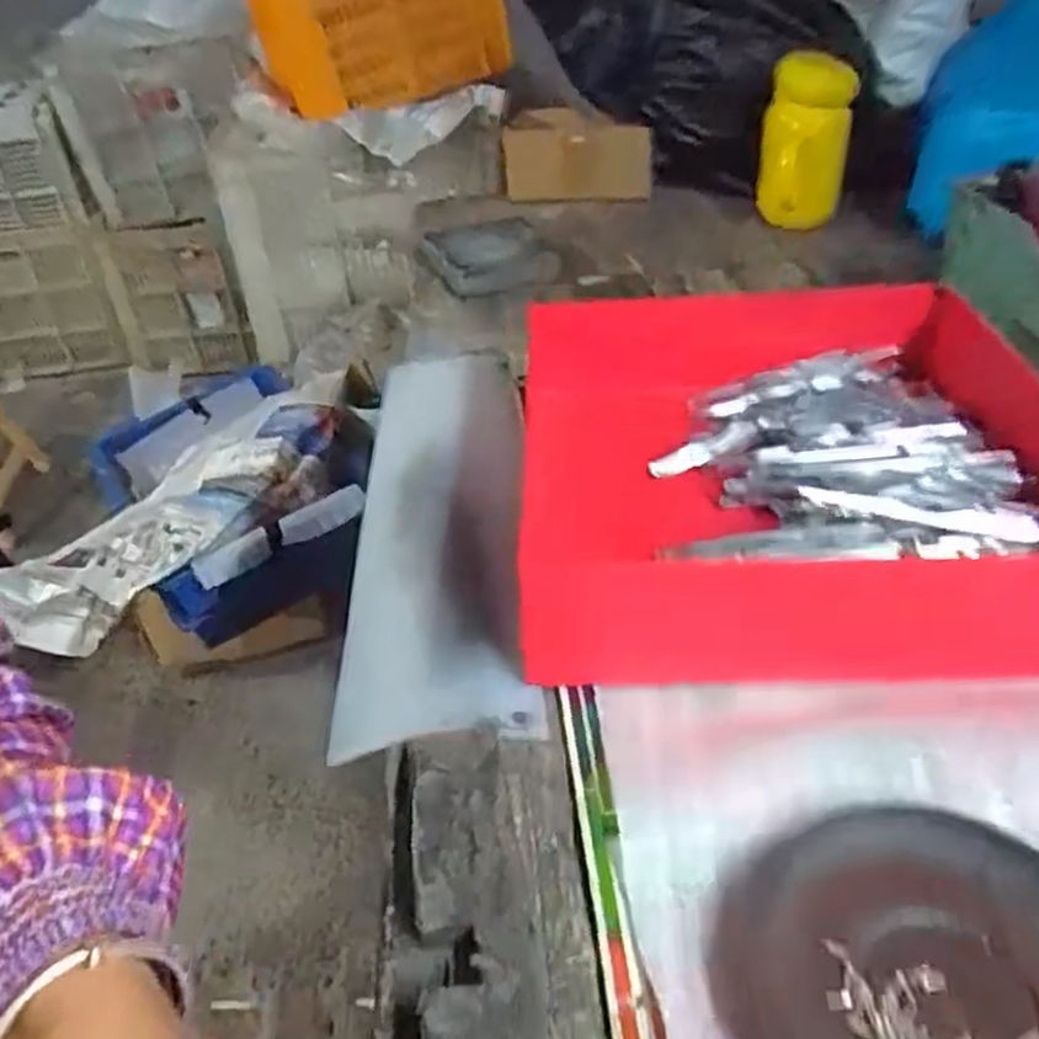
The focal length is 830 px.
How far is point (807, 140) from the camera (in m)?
0.739
